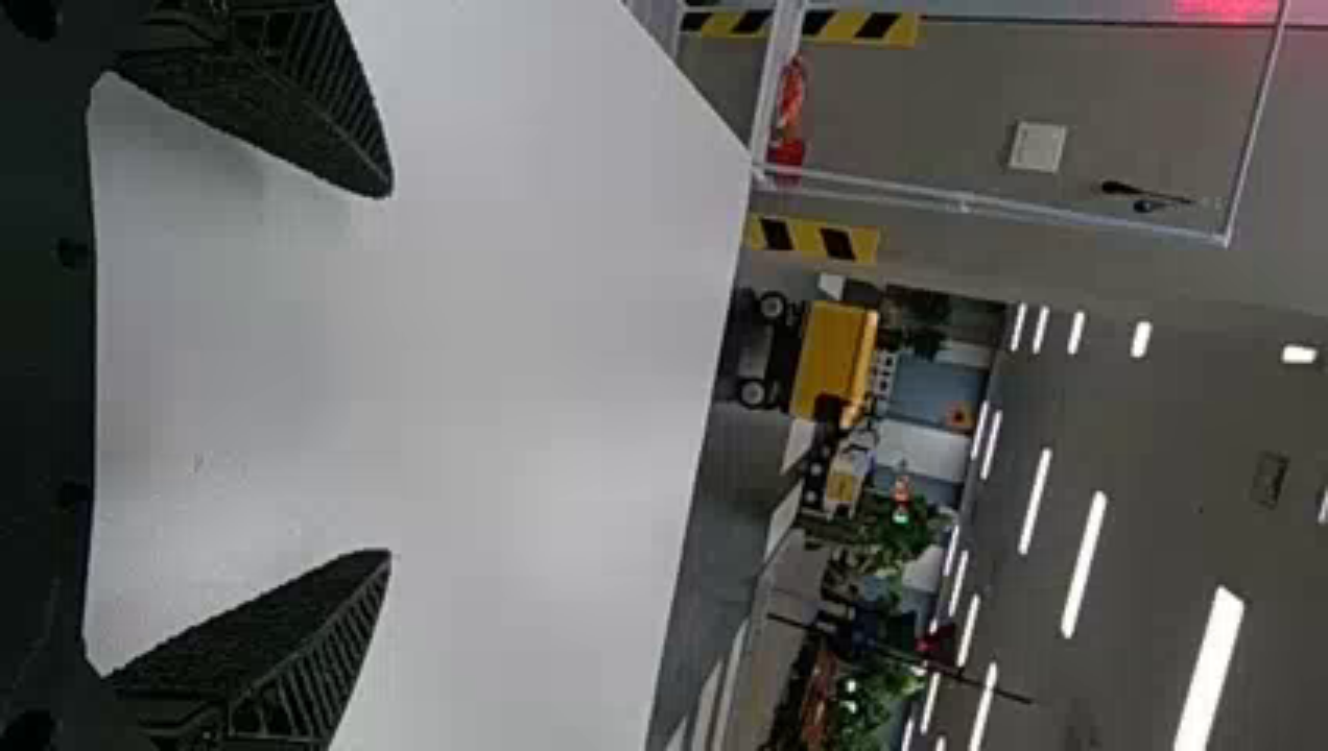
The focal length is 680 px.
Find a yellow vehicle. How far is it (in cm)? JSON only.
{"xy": [812, 383], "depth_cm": 407.1}
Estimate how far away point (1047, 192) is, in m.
1.833
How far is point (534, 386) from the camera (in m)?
0.314
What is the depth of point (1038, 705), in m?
6.079
